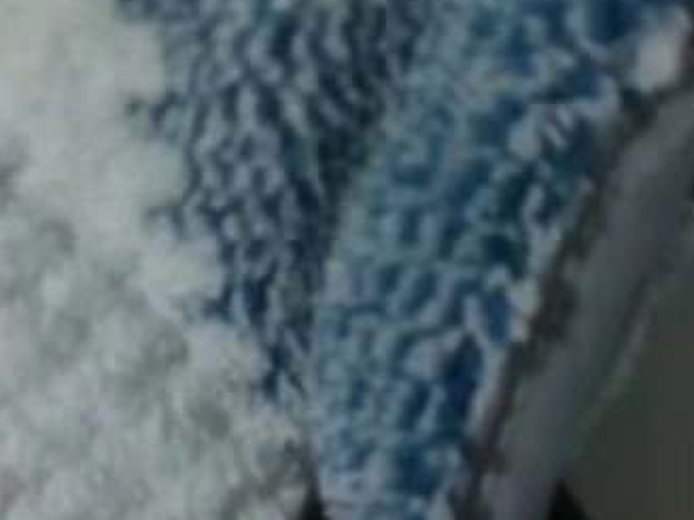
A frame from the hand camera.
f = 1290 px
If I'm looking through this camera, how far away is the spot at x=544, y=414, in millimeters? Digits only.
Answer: 86
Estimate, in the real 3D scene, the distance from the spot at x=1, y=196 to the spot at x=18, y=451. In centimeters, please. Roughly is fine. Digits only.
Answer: 2
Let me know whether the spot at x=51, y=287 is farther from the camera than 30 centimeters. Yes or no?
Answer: no
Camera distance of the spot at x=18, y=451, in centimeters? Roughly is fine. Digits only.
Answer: 11
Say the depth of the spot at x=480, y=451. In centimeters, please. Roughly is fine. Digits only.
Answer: 9
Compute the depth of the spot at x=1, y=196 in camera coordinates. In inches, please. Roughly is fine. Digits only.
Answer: 4
